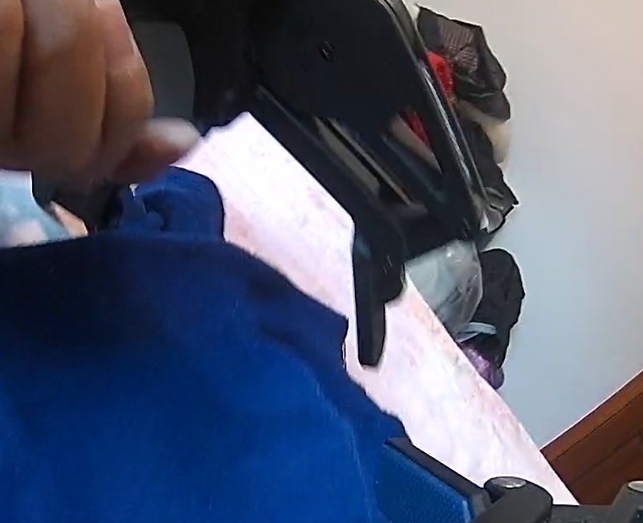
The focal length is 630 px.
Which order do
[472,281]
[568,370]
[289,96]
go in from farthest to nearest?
1. [568,370]
2. [472,281]
3. [289,96]

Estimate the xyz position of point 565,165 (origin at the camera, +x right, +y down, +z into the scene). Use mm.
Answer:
(992, -383, 2383)

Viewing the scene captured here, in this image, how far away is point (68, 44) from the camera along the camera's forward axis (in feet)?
0.396

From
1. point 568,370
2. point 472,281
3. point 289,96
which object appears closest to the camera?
point 289,96

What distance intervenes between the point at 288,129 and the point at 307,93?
0.013 metres

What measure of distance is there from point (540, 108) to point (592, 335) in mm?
908

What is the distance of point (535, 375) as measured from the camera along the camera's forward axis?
2414 mm

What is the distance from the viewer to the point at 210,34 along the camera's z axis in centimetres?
17.9

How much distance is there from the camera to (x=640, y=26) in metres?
2.295

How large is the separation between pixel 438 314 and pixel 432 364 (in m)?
1.511

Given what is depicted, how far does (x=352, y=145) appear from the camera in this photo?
0.628 ft

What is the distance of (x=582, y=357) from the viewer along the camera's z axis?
236.2 centimetres

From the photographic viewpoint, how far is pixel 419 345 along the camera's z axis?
0.599 m

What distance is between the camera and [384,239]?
0.199 m

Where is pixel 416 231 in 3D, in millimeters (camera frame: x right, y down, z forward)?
(30, -9, 196)

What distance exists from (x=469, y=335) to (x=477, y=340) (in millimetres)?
49

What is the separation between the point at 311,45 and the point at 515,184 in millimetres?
2400

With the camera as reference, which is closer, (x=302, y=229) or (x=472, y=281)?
(x=302, y=229)

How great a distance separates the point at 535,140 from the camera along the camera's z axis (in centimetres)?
241.2

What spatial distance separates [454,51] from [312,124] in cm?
194.6

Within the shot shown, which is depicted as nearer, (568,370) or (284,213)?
(284,213)

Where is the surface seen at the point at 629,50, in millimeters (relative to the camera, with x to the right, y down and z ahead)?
(1324, -865, 2307)

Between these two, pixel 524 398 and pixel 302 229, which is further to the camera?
pixel 524 398
